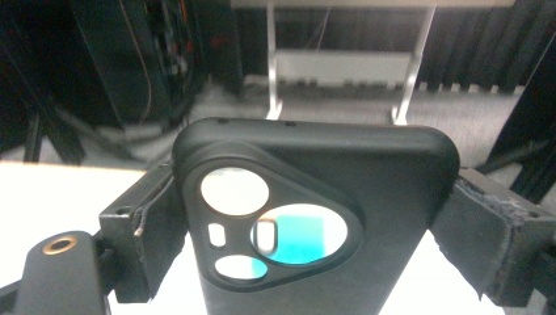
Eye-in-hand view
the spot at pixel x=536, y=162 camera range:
1.1 m.
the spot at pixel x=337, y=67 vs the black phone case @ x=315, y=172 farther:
The spot at pixel x=337, y=67.
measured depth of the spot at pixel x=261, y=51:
1.9 m.
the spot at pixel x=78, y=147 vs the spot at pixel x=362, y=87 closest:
The spot at pixel x=78, y=147.
